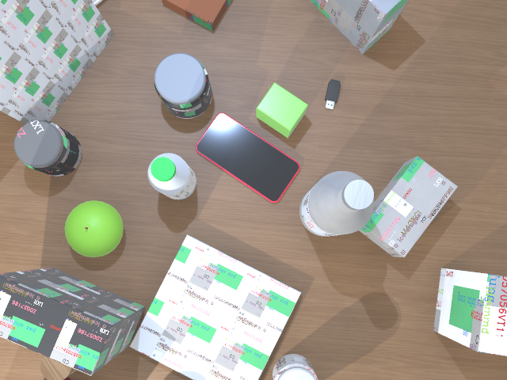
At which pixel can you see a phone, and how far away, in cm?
[247,157], 90.9 cm

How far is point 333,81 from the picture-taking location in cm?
92.1

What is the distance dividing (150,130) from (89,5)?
0.201 metres

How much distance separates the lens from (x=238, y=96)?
926 millimetres

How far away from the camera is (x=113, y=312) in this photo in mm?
763

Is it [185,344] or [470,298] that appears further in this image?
[185,344]

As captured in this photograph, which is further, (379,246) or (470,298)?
(379,246)

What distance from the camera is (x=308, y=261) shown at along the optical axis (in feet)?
2.963

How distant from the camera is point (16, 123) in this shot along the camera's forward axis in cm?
92.3

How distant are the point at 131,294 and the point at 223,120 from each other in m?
0.293

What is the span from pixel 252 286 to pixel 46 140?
1.152 feet

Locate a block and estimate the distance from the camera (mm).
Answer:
(281,110), 860 mm

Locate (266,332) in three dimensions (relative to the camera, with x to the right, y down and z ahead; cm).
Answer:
(1.9, 20.4, 87.4)

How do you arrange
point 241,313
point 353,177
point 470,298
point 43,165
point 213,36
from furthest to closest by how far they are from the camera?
1. point 213,36
2. point 241,313
3. point 43,165
4. point 470,298
5. point 353,177

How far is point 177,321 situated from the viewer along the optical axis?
0.875m

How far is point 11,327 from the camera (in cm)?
69.5

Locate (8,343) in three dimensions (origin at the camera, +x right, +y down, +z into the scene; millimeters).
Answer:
(-361, 225, 893)

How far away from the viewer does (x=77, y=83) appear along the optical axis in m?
0.926

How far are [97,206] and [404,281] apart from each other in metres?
0.458
